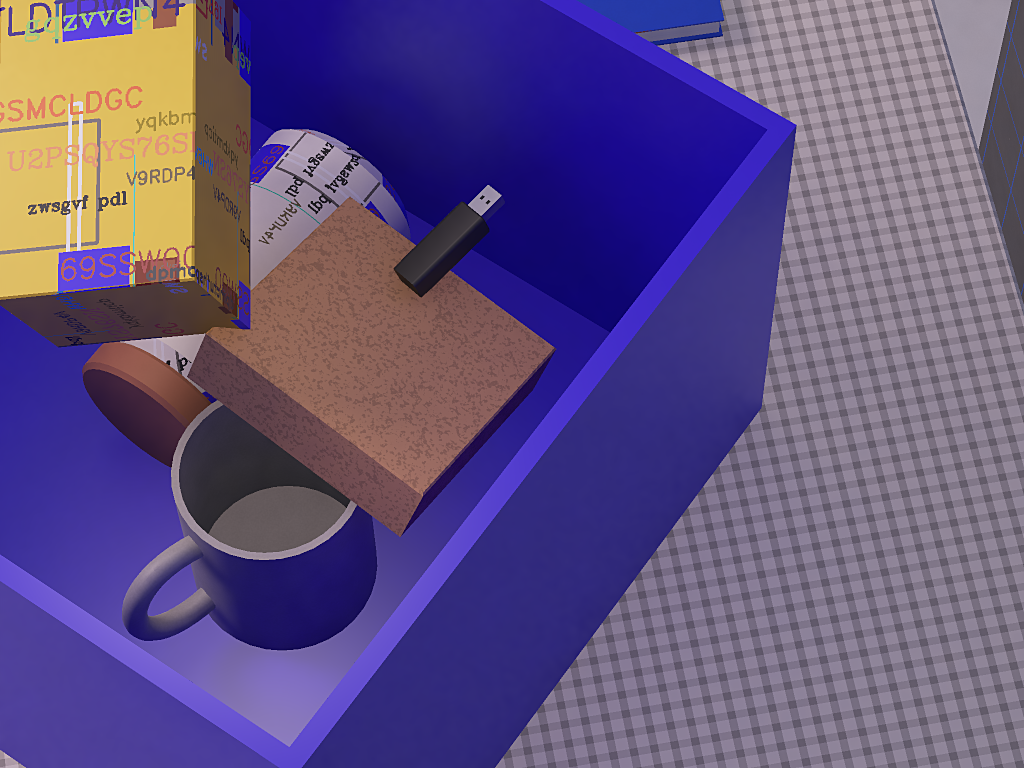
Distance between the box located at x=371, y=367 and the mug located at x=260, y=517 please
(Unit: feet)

The distance is about 0.4 feet.

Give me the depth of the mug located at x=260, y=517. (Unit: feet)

Its depth is about 4.2 feet.

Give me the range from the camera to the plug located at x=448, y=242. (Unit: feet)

About 4.0 feet from the camera.

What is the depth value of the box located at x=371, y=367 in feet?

3.9 feet, roughly.

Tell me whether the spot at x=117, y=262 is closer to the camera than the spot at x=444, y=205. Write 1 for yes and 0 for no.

1

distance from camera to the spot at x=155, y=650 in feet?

Looks like 4.2 feet.

